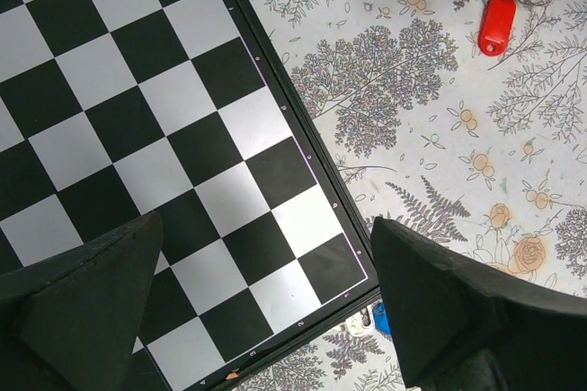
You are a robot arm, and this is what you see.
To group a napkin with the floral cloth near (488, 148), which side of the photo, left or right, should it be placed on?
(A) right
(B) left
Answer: A
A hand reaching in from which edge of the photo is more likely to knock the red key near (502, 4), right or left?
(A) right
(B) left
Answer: A
